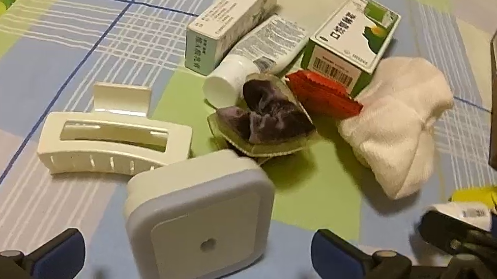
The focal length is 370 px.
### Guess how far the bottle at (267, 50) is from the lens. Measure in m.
0.283

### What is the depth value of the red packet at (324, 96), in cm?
22.2

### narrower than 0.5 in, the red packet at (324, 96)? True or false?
False.

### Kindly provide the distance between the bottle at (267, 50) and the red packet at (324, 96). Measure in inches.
3.1

